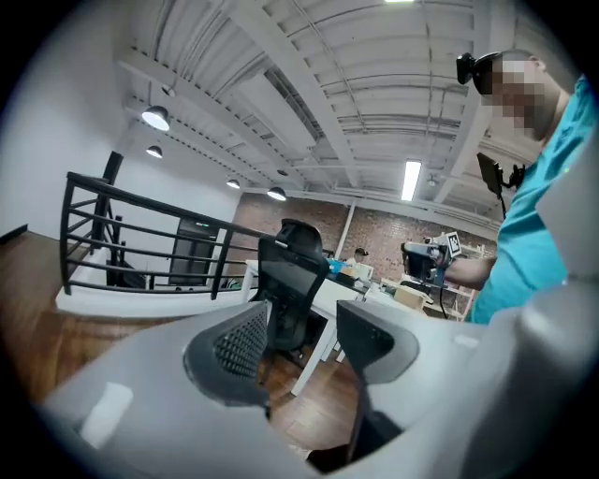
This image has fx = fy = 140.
Tell me if pixel <422, 269> is beyond 79 centimeters from the camera.
[1] No [2] Yes
[1]
